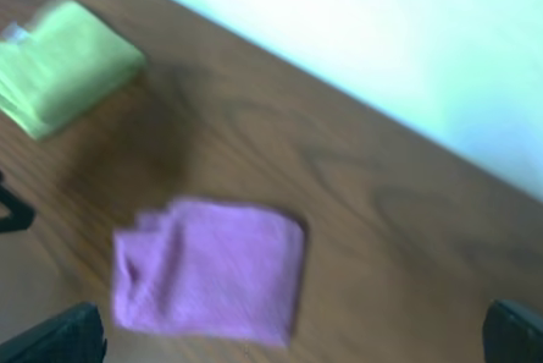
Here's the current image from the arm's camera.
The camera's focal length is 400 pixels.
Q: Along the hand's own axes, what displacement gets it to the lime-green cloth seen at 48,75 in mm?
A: Left: 261 mm; up: 3 mm; forward: 362 mm.
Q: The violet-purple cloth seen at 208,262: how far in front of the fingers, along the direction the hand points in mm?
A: 213 mm.
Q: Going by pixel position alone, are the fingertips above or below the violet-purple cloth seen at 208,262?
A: Below.
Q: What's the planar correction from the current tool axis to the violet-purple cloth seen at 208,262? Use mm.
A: Left: 70 mm; down: 133 mm.
